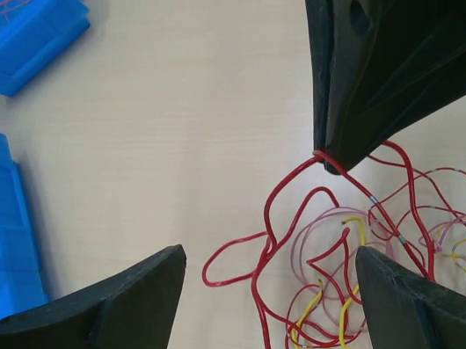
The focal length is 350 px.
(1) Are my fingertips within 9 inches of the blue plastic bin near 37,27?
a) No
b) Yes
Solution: a
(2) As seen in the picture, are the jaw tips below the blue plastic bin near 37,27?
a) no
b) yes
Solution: b
